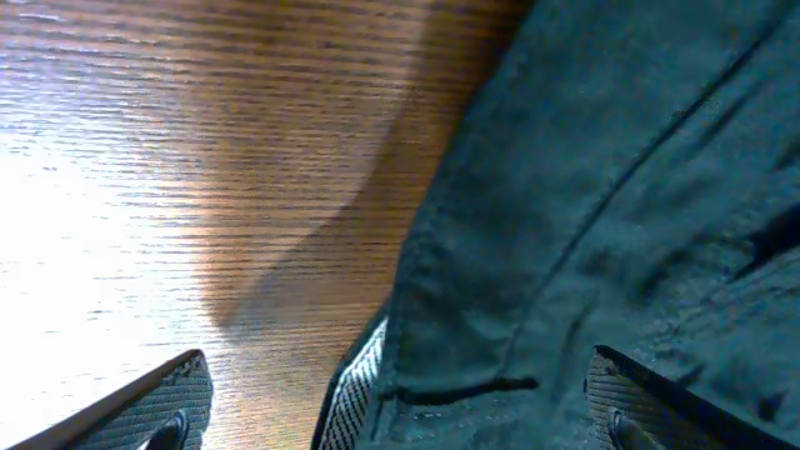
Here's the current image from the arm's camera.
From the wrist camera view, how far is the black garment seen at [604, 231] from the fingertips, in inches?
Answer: 2.6 in.
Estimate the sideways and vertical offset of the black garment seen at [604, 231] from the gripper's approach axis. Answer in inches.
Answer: 2.2 in to the right, 0.9 in up.
